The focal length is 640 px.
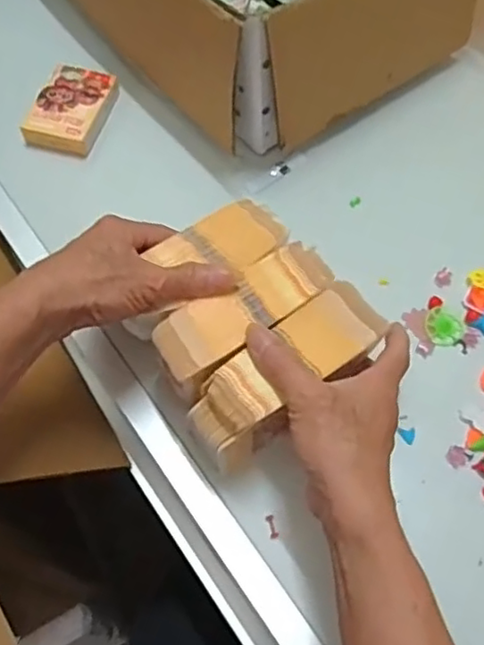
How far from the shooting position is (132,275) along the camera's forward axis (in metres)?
0.43

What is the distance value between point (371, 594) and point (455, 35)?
57.3 centimetres

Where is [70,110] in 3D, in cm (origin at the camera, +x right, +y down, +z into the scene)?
(-16.9, -20.8, 65.0)

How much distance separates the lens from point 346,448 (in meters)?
0.37

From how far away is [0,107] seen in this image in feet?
2.54

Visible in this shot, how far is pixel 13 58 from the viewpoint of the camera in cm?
79.3

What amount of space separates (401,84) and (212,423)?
42.5 cm

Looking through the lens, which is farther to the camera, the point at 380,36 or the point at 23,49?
the point at 23,49

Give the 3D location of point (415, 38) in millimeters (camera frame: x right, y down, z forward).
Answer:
(169, -272, 632)

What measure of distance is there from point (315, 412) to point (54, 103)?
0.45 meters

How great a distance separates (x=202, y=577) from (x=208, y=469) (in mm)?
92

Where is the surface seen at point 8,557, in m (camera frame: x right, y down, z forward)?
(-0.259, 0.264, 0.699)

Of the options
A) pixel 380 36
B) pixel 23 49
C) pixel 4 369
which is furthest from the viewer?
pixel 23 49

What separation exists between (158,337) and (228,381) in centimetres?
6.0

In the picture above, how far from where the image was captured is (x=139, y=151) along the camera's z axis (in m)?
0.83

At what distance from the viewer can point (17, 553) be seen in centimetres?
72.5

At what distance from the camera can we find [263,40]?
527 millimetres

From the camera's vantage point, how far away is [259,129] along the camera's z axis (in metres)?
0.61

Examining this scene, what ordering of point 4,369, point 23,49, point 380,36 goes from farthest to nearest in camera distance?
point 23,49 → point 380,36 → point 4,369

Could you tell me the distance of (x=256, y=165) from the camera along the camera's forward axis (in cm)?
64.1

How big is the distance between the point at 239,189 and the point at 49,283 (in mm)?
280

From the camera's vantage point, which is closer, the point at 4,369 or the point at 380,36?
the point at 4,369
